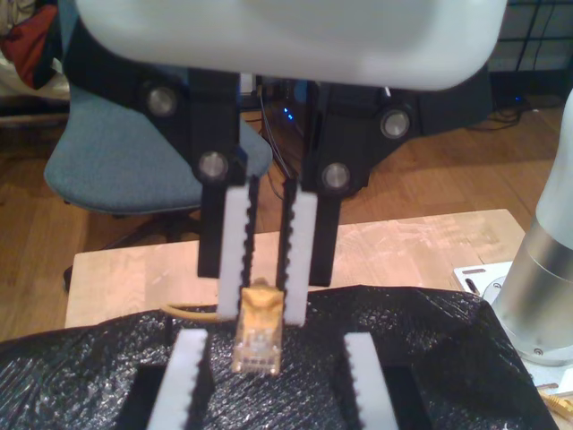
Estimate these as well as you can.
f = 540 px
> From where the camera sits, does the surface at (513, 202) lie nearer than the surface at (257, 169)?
nope
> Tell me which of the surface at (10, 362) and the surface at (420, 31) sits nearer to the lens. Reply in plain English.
The surface at (420, 31) is in front.
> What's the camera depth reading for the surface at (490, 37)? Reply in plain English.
Its depth is about 117 millimetres.
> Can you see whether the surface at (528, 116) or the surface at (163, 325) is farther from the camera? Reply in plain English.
I'd go with the surface at (528, 116).
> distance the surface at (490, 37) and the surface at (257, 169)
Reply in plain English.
Around 1214 millimetres.
